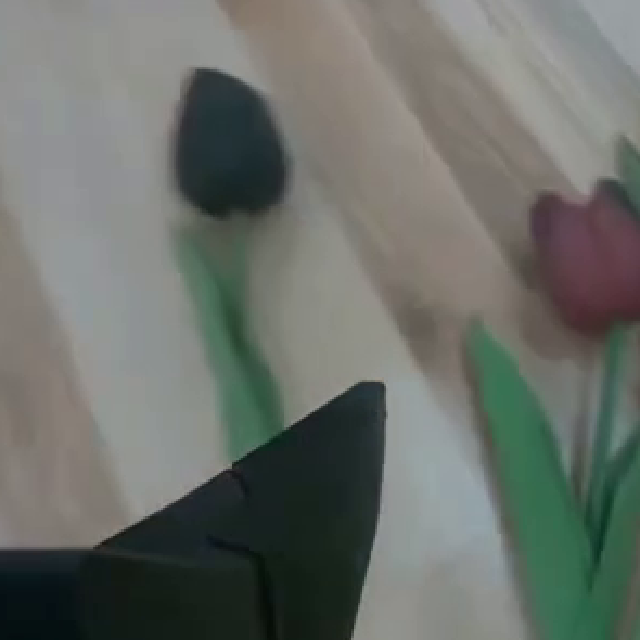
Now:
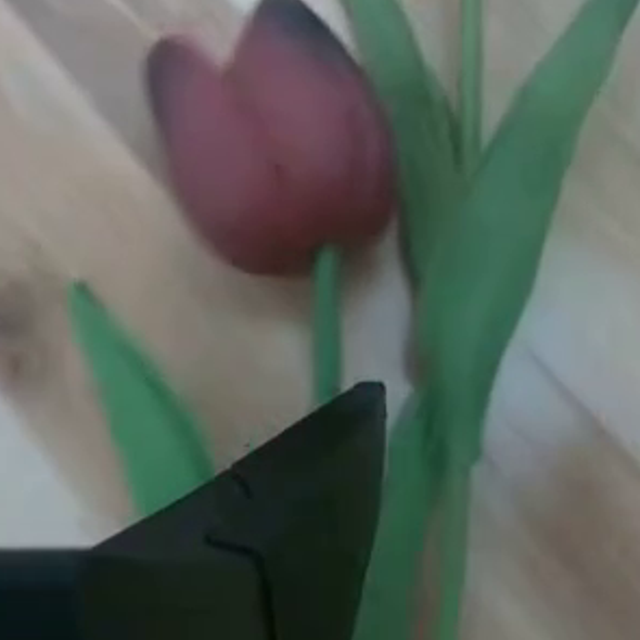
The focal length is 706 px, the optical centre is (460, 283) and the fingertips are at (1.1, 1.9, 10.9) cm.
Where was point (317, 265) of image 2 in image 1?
[609, 334]
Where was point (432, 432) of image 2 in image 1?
out of view
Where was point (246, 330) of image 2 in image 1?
[552, 360]
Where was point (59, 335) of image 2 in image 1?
[451, 340]
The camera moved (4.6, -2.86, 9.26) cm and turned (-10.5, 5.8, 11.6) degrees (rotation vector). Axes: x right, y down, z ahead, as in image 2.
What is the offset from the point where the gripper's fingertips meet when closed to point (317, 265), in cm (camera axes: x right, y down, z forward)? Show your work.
Same point in image 1: (609, 334)
Lens distortion: small
Without the rotation = (609, 334) rotated by (10.5, -5.8, -11.6) degrees = (531, 182)
Disparity in x = 531 - 317 = 214 px
Pixels from centre = 531 - 460 = 71 px
Depth = (focal length * move right - pixels from centre * move ahead) / disparity = (706 * 4.6 - 71 * 9.26) / 214 = (3247.6 - 657.46) / 214 = 2590.14 / 214 = 12.1 cm
Right of the camera = (x - centre x) * depth / focal length = (317 - 460) * 12.1 / 706 = -2.5 cm
Down from the camera = (y - centre y) * depth / focal length = (265 - 283) * 12.1 / 706 = -0.3 cm
Offset = (right, down, depth) - fingertips = (-2.5, -0.3, 12.1) - (1.1, 1.9, 10.9) = (-3.6, -2.2, 1.2) cm
Between the fingers? no
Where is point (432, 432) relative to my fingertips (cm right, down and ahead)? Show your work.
Same point in image 1: out of view, so can't triangulate
Estimated depth ~ 12.5 cm
Right of the camera = (x - centre x) * depth / focal length = (432 - 460) * 12.5 / 706 = -0.5 cm
Down from the camera = (y - centre y) * depth / focal length = (432 - 283) * 12.5 / 706 = 2.6 cm
Offset = (right, down, depth) - fingertips = (-0.5, 2.6, 12.5) - (1.1, 1.9, 10.9) = (-1.6, 0.7, 1.6) cm
Between the fingers? maybe
